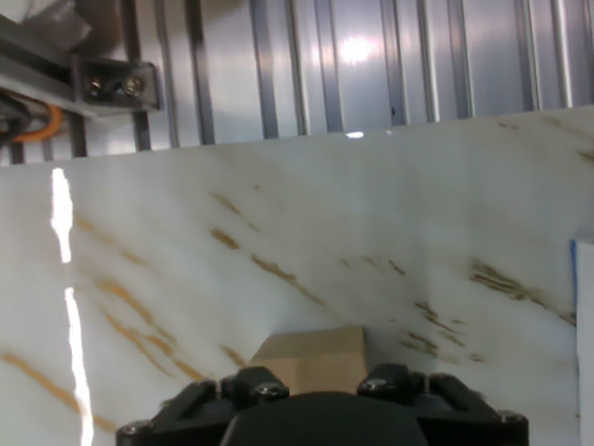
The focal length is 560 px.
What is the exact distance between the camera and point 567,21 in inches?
12.73

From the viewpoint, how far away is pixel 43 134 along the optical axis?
0.346 meters

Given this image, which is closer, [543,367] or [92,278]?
[543,367]

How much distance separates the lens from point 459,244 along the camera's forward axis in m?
0.330

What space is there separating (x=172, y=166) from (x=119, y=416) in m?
0.157

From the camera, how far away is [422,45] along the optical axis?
1.089ft

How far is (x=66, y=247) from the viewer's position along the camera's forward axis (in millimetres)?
354

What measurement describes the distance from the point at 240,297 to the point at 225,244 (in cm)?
3.4

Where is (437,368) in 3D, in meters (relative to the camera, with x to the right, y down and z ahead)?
(0.084, 0.087, 0.333)

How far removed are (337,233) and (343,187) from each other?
0.028 m

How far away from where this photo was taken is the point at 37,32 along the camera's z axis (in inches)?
11.98

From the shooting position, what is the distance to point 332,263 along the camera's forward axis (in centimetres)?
33.8

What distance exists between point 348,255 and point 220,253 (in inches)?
3.06

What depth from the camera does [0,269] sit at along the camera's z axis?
1.174 ft

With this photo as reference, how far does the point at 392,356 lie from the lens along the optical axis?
1.100 feet

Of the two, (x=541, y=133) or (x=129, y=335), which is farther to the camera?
(x=129, y=335)

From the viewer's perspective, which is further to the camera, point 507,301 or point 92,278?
point 92,278

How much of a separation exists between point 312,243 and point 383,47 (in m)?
0.126

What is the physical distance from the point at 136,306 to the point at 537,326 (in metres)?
0.242

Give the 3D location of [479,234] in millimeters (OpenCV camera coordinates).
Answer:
(109, 7, 328)

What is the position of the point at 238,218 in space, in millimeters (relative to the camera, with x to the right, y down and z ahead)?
(-36, -3, 343)
